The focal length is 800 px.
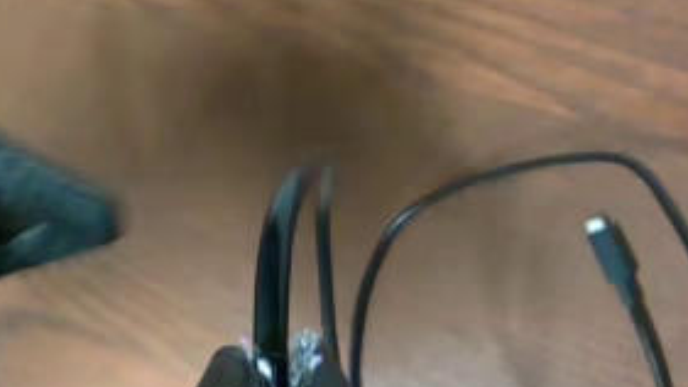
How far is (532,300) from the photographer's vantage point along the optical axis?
0.35 meters

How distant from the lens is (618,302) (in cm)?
33.5

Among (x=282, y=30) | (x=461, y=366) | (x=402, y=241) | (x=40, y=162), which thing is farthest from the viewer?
(x=282, y=30)

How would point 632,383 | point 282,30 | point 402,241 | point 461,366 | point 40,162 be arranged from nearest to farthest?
point 40,162, point 632,383, point 461,366, point 402,241, point 282,30

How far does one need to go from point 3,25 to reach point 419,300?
0.35 metres

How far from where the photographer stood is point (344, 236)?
1.259 ft

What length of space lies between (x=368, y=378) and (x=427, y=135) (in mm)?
115

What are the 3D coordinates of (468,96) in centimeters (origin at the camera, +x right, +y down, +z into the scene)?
(5.8, -4.6, 38.2)

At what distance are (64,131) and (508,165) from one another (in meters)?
0.26

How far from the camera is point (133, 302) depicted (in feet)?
1.36

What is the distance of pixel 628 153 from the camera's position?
35.1cm

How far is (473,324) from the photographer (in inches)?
13.85

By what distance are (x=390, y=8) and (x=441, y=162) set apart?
9.1 cm

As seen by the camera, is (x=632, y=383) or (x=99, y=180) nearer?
(x=632, y=383)

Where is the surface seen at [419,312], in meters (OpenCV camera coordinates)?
(0.032, 0.052, 0.361)

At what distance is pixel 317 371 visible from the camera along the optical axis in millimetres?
85

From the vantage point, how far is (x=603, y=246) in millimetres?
343

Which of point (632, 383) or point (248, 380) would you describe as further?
point (632, 383)

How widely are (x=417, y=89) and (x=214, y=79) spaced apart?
0.12 metres

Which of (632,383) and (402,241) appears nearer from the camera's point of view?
(632,383)

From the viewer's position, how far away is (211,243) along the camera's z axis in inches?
16.06

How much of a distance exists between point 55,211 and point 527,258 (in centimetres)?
20.5

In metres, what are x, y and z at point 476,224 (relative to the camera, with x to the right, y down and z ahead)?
(0.057, 0.013, 0.364)
